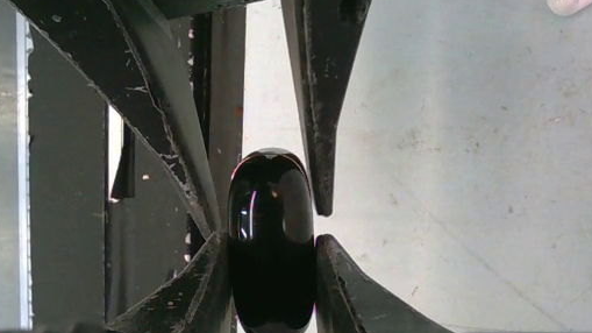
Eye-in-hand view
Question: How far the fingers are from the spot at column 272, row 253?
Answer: About 0.022 m straight-line.

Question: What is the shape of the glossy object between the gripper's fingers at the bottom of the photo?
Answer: It is a long, smooth oval with a rounded end.

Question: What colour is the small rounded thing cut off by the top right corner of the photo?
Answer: pale pink

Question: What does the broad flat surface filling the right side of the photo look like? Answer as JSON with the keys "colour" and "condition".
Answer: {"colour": "light grey", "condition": "scuffed and marked"}

